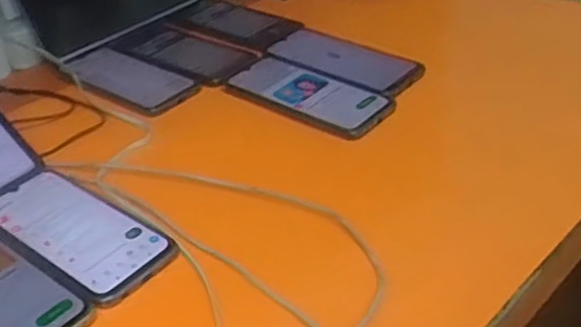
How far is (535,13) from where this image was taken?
0.857m

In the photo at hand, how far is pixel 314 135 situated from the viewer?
2.112ft

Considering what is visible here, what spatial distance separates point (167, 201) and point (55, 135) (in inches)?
6.63

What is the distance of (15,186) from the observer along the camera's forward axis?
0.561 m

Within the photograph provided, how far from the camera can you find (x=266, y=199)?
1.789ft

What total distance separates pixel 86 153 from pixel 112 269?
18.5cm

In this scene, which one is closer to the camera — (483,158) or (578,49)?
(578,49)

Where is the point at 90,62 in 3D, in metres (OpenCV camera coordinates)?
(-0.233, -0.118, 0.761)

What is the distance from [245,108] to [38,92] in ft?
0.761

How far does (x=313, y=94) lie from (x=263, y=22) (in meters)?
0.189

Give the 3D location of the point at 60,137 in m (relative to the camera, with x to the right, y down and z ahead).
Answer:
(-0.230, -0.027, 0.652)

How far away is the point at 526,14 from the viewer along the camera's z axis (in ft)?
2.844

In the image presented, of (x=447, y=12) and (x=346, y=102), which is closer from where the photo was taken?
(x=346, y=102)

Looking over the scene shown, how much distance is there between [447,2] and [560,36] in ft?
0.509

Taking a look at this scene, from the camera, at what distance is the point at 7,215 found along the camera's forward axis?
1.735ft

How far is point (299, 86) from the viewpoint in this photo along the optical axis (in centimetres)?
69.5

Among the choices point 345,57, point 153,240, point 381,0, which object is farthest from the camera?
point 381,0

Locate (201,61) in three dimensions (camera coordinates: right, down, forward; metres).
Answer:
(-0.103, -0.116, 0.761)

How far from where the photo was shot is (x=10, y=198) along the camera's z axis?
1.804 feet

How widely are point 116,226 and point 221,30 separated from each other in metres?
0.373

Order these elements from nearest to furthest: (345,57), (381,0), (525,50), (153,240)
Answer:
(153,240)
(345,57)
(525,50)
(381,0)

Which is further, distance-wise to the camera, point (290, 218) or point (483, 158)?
point (483, 158)

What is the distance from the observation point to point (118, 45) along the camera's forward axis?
0.797 m
